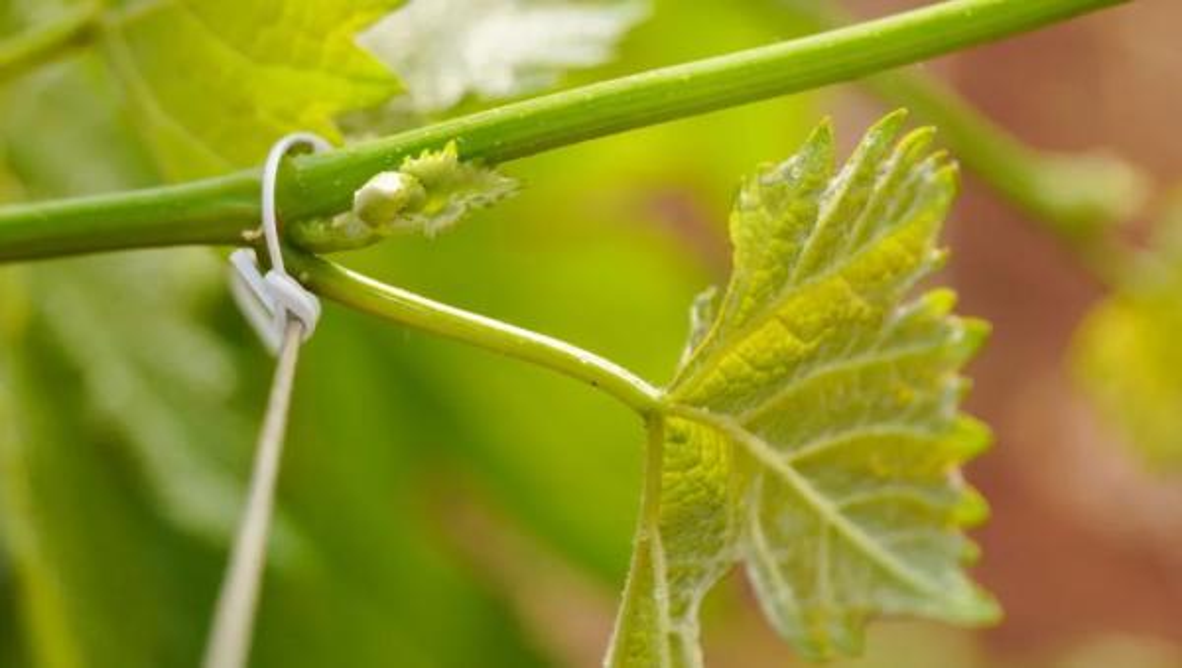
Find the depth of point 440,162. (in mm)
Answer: 257
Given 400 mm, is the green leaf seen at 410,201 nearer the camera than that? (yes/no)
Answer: Yes.
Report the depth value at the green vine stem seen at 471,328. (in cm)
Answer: 26.0
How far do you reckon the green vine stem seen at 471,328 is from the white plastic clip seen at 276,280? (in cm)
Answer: 2.0
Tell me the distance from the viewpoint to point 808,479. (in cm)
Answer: 29.2
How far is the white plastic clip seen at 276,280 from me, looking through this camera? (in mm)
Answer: 259
